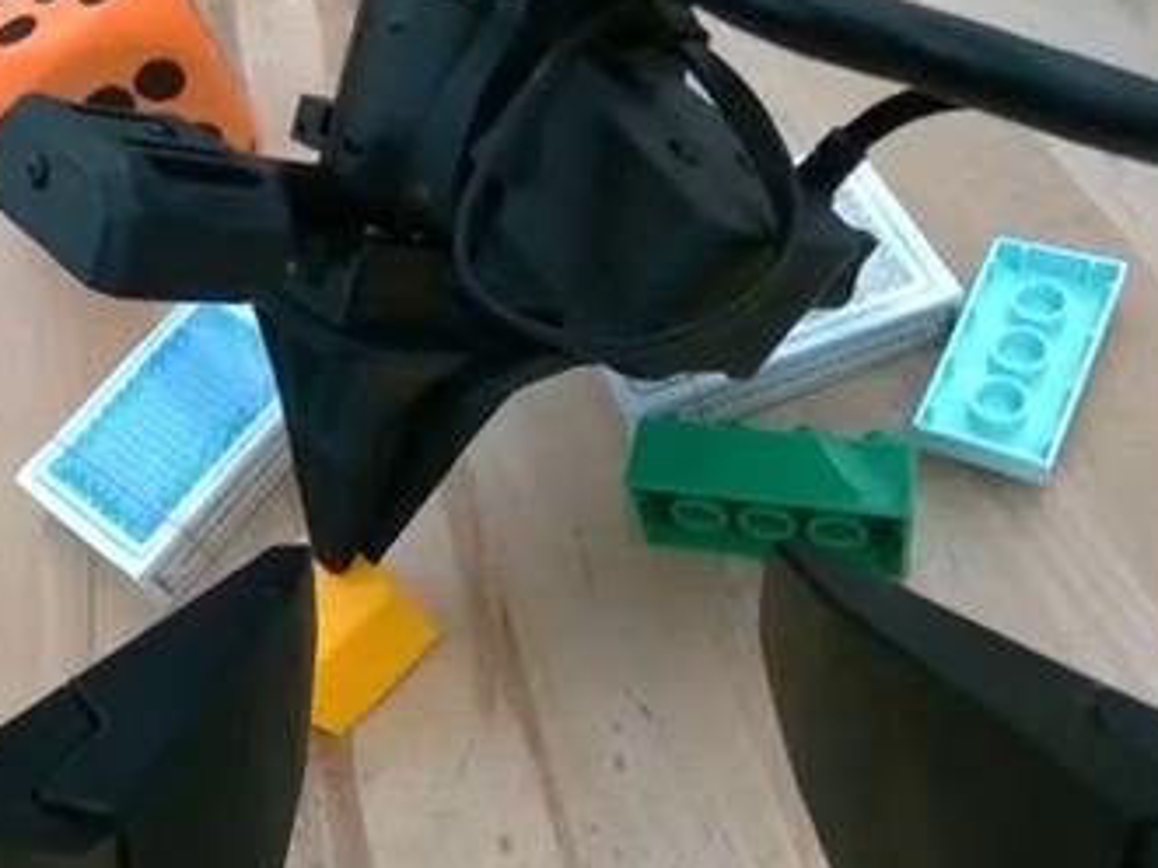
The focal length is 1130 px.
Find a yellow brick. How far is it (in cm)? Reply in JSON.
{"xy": [372, 631], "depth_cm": 28.2}
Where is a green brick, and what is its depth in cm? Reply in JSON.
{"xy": [739, 488], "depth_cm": 25.9}
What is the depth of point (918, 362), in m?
0.298
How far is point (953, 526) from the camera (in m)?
0.270
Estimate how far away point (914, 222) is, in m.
0.324
